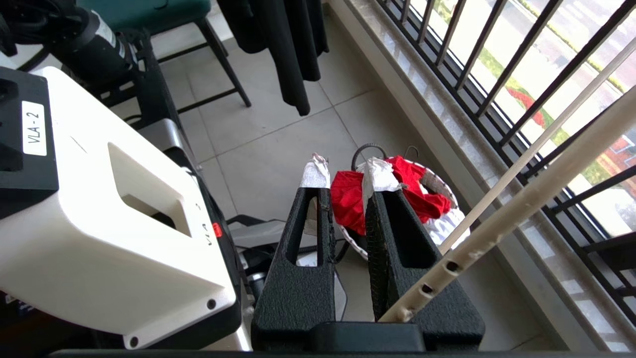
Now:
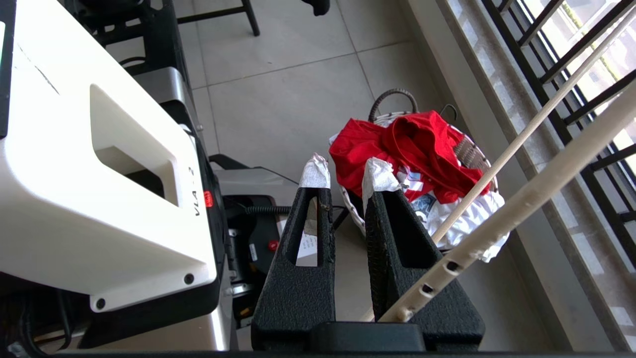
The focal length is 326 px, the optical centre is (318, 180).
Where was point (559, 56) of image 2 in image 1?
[487, 93]
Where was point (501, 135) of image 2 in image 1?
[458, 161]
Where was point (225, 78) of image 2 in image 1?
[229, 147]
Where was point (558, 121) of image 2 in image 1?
[494, 143]
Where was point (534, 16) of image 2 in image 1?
[463, 64]
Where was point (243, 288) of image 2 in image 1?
hidden
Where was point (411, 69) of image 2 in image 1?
[380, 112]
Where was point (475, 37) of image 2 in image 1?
[423, 86]
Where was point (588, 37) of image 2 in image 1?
[497, 84]
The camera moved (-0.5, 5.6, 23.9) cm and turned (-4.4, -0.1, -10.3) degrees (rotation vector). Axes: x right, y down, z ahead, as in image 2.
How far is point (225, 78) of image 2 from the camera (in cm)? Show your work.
Same point in image 1: (229, 147)
Lens distortion: small
Corrected for the turn = (229, 147) rotated by (4.4, 0.1, 10.3) degrees = (238, 106)
Shift in y = 106 - 78 = 28 px
Pixels from centre = 106 - 180 = -74 px
Depth = (focal length * move down - pixels from centre * move ahead) / shift = (326 * 5.6 - (-74) * 23.9) / 28 = (1825.6 - (-1768.6)) / 28 = 3594.2 / 28 = 128.4 cm
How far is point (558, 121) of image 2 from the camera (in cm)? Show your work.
Same point in image 1: (494, 143)
Lens distortion: small
Corrected for the turn = (494, 143) rotated by (4.4, 0.1, 10.3) degrees = (502, 150)
Shift in x = 502 - 558 = -56 px
Pixels from centre = 502 - 318 = 184 px
Depth = (focal length * move right - pixels from centre * move ahead) / shift = (326 * (-0.5) - 184 * 23.9) / (-56) = (-163 - 4397.6) / (-56) = -4560.6 / (-56) = 81.4 cm
